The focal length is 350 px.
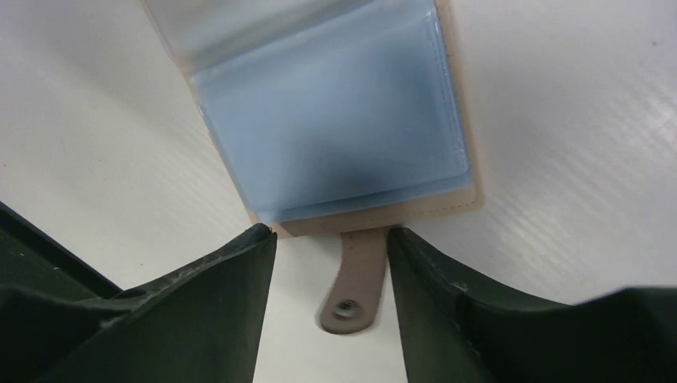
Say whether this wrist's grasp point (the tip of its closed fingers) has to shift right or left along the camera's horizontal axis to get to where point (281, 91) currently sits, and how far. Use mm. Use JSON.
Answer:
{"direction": "left", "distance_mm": 19}

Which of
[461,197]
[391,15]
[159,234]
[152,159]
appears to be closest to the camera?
[391,15]

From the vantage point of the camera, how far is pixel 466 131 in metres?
0.125

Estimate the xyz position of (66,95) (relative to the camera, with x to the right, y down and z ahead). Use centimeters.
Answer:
(-13.3, -4.7, 16.8)

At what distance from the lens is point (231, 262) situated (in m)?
0.097

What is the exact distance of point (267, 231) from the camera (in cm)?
13.7

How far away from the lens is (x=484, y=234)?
0.464 ft

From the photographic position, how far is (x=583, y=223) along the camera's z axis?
0.128m

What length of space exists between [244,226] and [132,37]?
0.097 meters

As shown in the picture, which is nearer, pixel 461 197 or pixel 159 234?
pixel 461 197

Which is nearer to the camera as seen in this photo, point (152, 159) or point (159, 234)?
point (152, 159)

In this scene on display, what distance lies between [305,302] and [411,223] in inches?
3.11

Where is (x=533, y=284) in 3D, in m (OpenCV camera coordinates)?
(0.084, 0.040, 0.146)

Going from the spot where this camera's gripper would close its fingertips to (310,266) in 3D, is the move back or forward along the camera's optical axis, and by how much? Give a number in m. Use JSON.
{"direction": "forward", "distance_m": 0.026}

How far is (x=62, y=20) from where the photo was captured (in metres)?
0.149

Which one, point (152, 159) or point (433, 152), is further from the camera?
point (152, 159)

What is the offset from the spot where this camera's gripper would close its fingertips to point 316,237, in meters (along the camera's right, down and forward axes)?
(-0.007, 0.004, 0.016)

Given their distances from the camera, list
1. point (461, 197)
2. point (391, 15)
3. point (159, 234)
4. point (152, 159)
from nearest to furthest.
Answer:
point (391, 15)
point (461, 197)
point (152, 159)
point (159, 234)

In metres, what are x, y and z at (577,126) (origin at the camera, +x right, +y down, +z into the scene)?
(0.081, -0.021, 0.114)

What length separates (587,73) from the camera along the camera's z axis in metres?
0.107

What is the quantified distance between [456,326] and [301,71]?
10.0 cm

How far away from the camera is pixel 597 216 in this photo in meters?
0.126

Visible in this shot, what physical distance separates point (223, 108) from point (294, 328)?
0.130 m

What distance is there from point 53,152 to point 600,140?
256mm

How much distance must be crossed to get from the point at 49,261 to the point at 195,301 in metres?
0.245

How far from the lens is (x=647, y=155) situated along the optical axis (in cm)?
11.3

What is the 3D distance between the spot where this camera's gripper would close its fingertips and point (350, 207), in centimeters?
1.4
